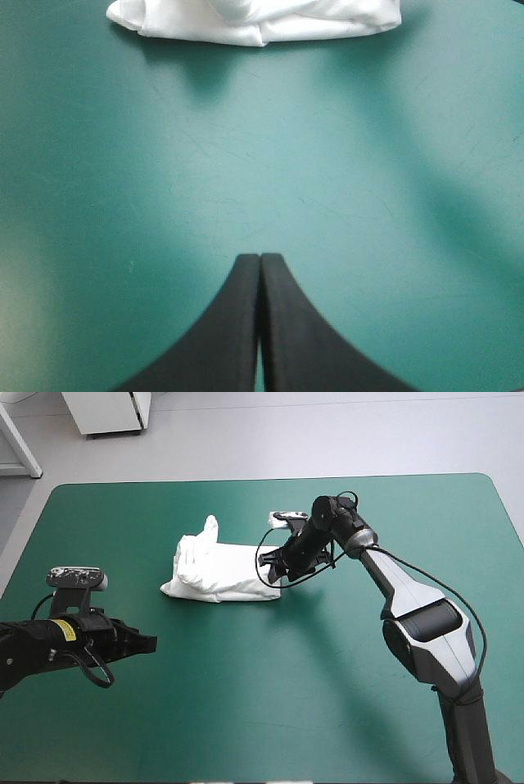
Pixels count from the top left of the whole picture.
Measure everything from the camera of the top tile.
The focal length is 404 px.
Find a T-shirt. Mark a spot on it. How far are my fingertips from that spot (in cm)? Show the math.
Where the fingertips would meet: at (264, 282), depth ≈ 12.0 cm
T-shirt: at (254, 20), depth ≈ 36.4 cm
Forward = object depth − fingertip depth = 36.4 − 12.0 = 24.4 cm
Right of the fingertips ≈ -0.5 cm
Down from the fingertips ≈ -17.1 cm
Straight-line distance = √(forward² + right² + down²) = √(24.4² + (-0.5)² + (-17.1)²) = 29.8 cm
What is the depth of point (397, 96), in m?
0.391
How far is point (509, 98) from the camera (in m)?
0.416
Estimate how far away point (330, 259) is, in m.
0.347
